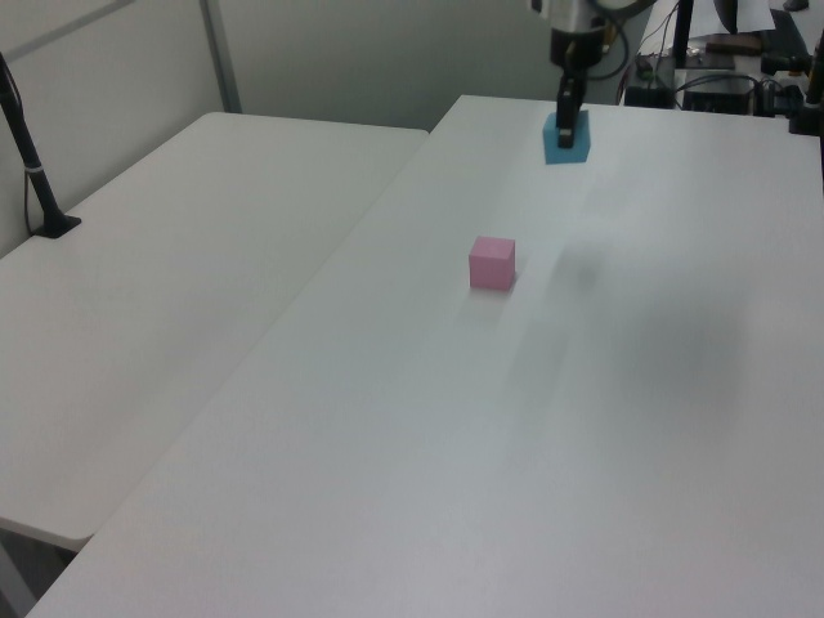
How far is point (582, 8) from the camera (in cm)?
106.0
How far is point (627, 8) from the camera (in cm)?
94.5
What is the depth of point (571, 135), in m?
1.193
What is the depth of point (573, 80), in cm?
113.4
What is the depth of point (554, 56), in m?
1.132
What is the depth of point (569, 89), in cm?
112.5
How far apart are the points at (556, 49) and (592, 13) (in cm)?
7.5
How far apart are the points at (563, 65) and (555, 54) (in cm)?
1.9
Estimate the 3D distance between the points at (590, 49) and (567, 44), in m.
0.034
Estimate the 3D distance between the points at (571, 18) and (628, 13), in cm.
13.3
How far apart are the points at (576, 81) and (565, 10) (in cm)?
10.3
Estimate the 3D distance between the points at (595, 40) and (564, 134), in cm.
14.4
